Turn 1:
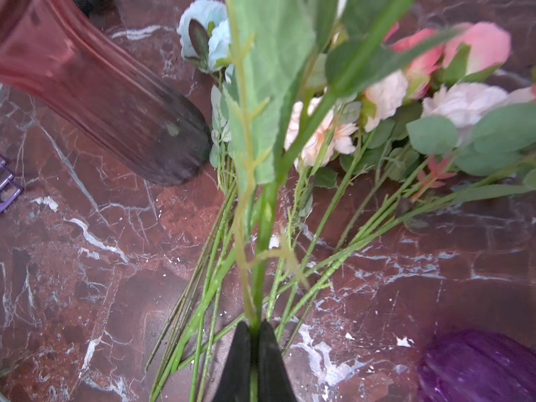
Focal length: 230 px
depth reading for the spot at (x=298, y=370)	24.0 centimetres.
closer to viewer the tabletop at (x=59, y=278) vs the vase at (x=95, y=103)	The vase.
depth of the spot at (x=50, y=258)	30.0 centimetres.
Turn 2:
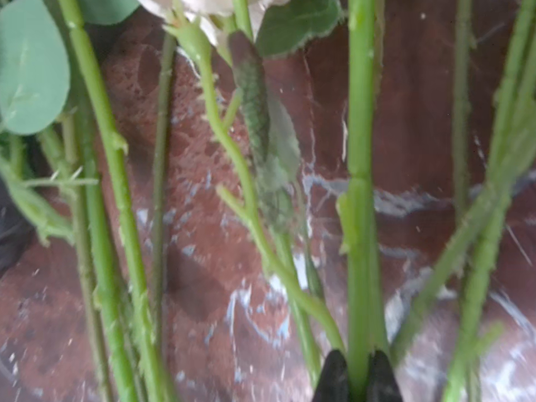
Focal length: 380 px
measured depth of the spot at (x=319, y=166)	13.9 centimetres.
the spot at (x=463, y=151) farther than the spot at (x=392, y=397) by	3.7 centimetres.
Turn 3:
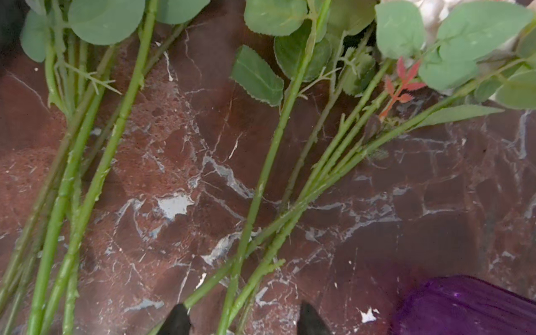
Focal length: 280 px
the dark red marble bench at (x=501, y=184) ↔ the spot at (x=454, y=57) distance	14.1 centimetres.
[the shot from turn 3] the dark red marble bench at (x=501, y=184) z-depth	28.0 centimetres.
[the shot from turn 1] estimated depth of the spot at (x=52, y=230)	30.8 centimetres.
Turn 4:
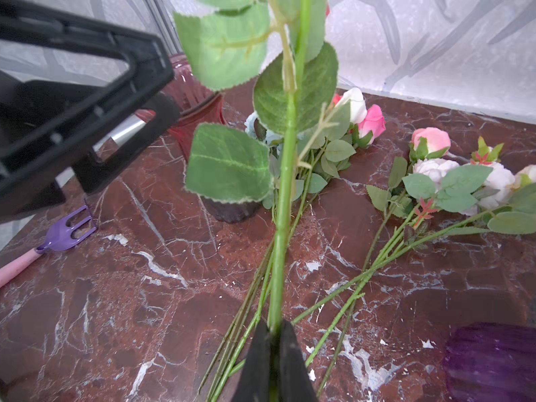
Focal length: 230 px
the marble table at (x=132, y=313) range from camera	34.2 centimetres.
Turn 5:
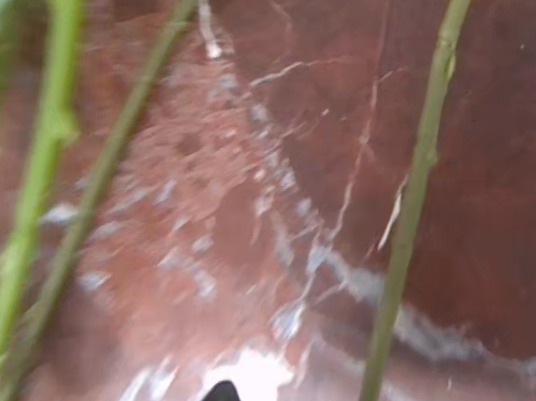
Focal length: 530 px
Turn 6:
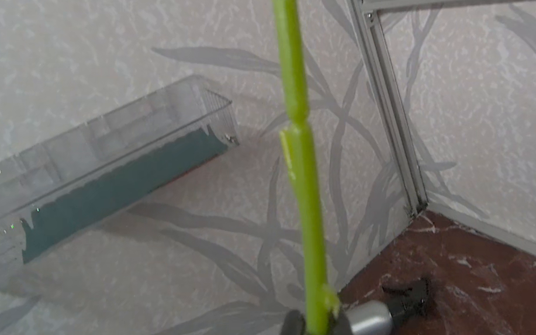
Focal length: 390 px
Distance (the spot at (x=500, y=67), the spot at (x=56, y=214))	57.4 centimetres.
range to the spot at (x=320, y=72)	64.5 centimetres.
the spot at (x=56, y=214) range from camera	48.0 centimetres.
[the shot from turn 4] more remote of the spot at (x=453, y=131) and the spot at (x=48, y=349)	The spot at (x=453, y=131).
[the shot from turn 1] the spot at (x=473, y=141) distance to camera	21.0 centimetres.
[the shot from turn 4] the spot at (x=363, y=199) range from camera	36.9 centimetres.
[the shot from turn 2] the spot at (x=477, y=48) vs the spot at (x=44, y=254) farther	The spot at (x=44, y=254).
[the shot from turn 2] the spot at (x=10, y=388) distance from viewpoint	22.4 centimetres.
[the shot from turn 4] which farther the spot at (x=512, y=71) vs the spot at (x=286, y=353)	The spot at (x=512, y=71).
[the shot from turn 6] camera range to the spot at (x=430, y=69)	59.8 centimetres.
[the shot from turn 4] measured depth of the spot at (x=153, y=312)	33.8 centimetres.
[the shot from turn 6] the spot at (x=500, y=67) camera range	49.2 centimetres.
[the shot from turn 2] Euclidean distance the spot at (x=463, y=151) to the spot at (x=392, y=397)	7.5 centimetres.
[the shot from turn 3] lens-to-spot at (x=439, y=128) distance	26.2 centimetres.
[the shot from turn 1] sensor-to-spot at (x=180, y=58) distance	32.6 centimetres.
